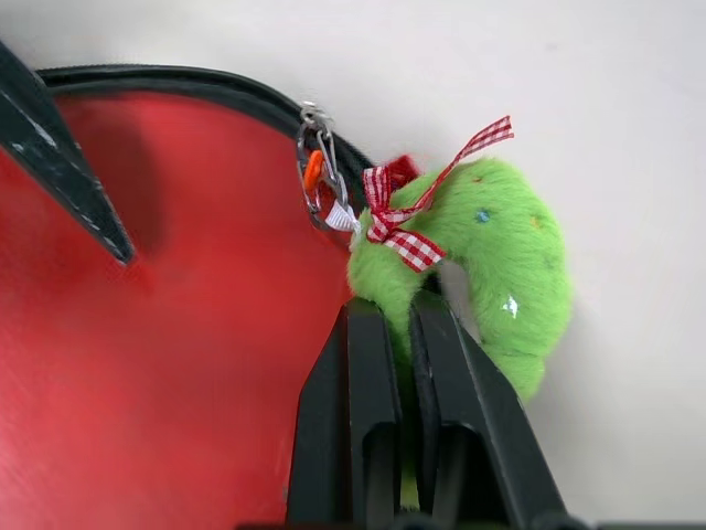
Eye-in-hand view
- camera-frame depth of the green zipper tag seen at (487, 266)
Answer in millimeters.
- 95 millimetres.
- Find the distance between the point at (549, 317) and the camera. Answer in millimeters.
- 93 millimetres.
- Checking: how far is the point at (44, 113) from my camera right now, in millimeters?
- 98 millimetres.
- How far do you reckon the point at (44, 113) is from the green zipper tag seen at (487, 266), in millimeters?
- 106 millimetres.
